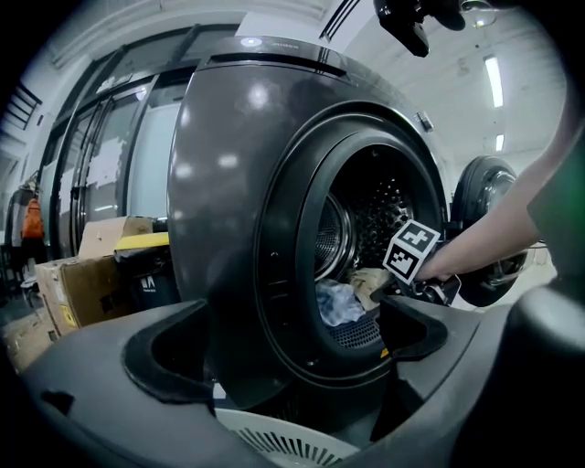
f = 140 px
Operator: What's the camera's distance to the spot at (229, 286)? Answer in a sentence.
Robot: From the viewpoint of this photo, the spot at (229, 286) is 96 mm away.
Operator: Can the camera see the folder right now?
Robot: No
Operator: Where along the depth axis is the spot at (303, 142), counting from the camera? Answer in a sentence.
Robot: The distance between the lens and the spot at (303, 142) is 118 mm.
